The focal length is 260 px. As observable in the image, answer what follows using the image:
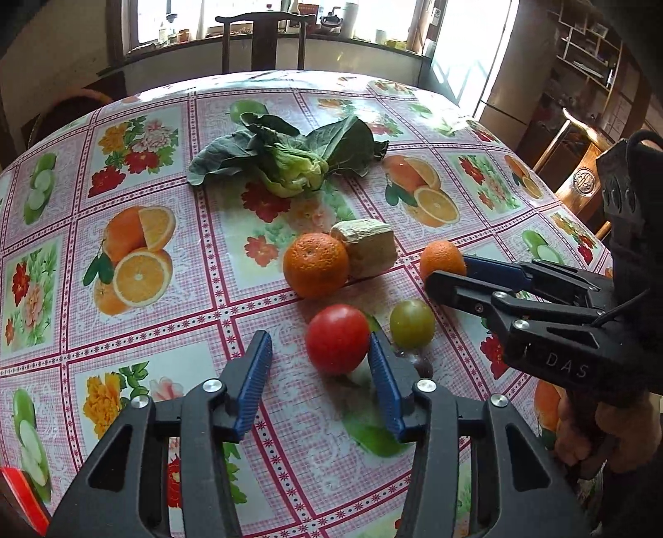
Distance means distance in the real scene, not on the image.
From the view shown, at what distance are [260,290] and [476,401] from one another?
122 millimetres

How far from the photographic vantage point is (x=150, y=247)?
0.148 metres

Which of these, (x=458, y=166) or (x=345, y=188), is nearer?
(x=345, y=188)

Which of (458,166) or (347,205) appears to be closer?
(347,205)

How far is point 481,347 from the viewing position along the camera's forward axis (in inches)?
5.51

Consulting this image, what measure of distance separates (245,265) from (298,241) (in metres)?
0.042

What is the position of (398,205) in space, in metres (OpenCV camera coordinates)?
(0.067, -0.056, 0.204)

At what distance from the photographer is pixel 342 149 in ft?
0.667

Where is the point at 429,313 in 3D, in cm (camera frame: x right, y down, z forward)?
(5.9, 2.2, 12.5)

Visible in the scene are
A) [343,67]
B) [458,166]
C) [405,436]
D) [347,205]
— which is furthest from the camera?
[343,67]

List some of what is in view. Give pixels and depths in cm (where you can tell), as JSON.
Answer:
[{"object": "small dark purple round fruit", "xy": [423, 366], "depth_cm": 11.1}, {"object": "red-rimmed tray", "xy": [18, 494]}]

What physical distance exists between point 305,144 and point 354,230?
0.406ft

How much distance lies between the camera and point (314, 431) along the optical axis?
105 millimetres

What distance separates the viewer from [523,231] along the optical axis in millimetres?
216

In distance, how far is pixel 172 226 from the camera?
0.159 m

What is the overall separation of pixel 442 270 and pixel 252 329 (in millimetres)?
115

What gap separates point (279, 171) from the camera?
0.559ft

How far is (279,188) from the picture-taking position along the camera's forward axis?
0.567 feet
